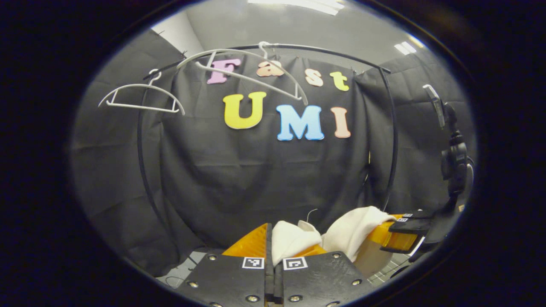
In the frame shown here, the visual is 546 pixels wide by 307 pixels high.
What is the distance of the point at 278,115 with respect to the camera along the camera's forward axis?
883 millimetres

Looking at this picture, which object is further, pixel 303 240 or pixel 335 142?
pixel 335 142

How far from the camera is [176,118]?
799 millimetres

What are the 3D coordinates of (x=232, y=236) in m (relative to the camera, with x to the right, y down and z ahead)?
(-0.310, 0.709, 0.852)

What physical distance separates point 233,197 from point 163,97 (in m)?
1.04

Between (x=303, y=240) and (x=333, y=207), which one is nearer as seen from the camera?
(x=303, y=240)

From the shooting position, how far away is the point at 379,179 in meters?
0.85

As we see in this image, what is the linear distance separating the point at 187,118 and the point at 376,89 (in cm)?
166.7

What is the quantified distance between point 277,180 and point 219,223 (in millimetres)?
572

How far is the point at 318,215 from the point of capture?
87.1cm

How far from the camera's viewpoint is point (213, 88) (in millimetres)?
871

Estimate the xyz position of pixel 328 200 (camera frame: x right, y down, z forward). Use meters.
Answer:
(0.406, 0.370, 0.874)

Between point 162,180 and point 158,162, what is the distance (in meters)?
0.15

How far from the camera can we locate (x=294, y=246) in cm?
8.8

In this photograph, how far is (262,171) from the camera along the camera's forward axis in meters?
0.86

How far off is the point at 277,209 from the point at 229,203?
1.075ft

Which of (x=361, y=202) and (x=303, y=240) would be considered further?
(x=361, y=202)

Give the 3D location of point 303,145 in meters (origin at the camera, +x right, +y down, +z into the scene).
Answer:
(0.205, -0.076, 0.877)

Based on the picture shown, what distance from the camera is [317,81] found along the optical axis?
0.89 metres

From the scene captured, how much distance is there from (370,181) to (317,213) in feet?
1.77

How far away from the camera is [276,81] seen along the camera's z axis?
894 millimetres
